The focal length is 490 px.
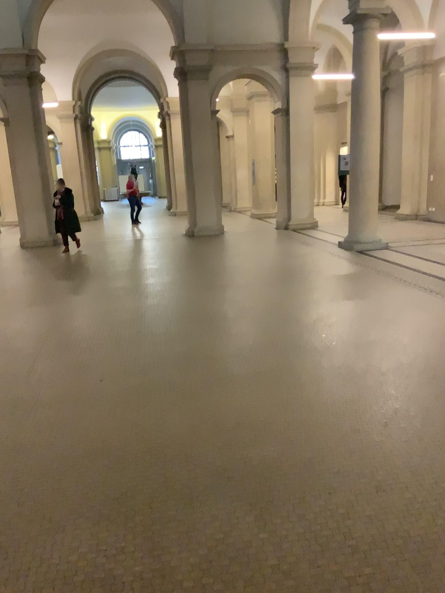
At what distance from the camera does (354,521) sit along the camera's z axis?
220 centimetres

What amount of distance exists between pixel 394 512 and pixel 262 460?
2.39 feet

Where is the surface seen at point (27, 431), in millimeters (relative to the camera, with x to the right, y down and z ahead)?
(-1241, 903, 3146)

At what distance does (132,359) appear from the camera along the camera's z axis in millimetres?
4305

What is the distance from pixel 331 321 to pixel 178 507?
3.03 metres

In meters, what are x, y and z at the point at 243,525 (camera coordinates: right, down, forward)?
(0.10, 1.06, 2.21)

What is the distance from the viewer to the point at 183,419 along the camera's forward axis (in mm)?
3213

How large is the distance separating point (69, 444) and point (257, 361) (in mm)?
1724

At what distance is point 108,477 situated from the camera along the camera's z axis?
2613 millimetres

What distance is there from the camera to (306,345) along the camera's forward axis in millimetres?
4422

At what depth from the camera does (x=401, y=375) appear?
3.70 meters

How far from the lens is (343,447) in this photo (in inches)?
110

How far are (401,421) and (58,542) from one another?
2.05 meters

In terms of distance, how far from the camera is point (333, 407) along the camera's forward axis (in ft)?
10.7

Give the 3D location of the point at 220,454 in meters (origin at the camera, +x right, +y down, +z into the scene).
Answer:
(-0.01, 0.93, 2.79)

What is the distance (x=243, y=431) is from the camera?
9.93 ft

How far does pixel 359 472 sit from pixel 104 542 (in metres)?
1.30

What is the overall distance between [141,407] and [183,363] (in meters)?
0.82
